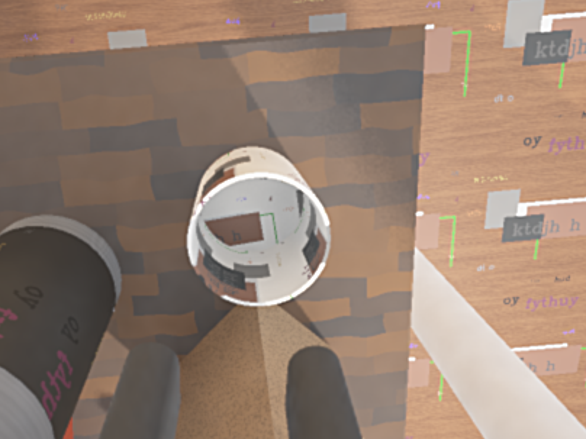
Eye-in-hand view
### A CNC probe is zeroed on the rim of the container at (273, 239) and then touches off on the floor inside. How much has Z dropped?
5.0 centimeters

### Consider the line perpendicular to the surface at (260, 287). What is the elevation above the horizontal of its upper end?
1°

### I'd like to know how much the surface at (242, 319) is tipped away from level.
90°

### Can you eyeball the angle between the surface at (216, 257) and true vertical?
2°

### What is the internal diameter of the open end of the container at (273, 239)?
5.1 centimeters

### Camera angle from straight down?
21°

